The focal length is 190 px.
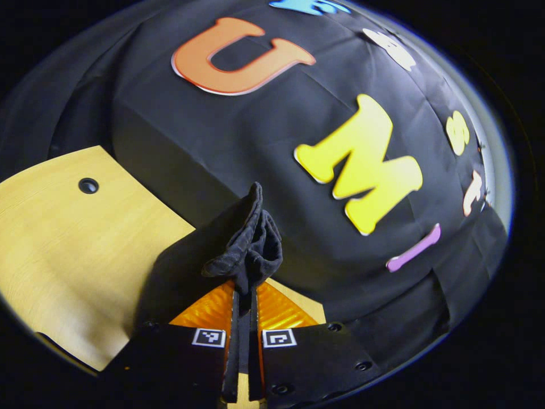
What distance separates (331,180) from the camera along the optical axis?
42.1cm

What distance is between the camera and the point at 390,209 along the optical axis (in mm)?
460

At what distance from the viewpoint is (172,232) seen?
15.37 inches

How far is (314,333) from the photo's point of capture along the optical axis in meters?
0.062

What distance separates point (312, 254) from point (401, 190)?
0.348 metres

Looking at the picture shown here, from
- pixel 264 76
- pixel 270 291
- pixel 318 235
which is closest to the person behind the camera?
pixel 270 291

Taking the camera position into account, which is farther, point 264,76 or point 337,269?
point 337,269

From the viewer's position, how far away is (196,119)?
13.07 inches

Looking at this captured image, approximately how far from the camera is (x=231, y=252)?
11.0cm

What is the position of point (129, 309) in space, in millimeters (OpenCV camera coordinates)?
(-222, 195, 174)

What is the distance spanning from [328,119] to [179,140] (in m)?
0.343

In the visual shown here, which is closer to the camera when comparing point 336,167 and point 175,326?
point 175,326

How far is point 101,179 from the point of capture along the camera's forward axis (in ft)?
0.954

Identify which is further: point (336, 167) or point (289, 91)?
point (336, 167)

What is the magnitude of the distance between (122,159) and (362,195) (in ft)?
2.172

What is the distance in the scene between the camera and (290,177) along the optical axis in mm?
410

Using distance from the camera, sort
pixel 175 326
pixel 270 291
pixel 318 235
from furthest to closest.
pixel 318 235
pixel 270 291
pixel 175 326

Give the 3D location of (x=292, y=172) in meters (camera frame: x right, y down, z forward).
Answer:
(0.045, -0.081, 0.406)

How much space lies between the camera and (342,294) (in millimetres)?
647

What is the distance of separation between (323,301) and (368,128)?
0.743 meters

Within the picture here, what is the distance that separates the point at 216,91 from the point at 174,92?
0.328ft

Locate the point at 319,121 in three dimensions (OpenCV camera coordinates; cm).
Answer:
(11.2, -21.0, 36.2)

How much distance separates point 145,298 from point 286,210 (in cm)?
37.7
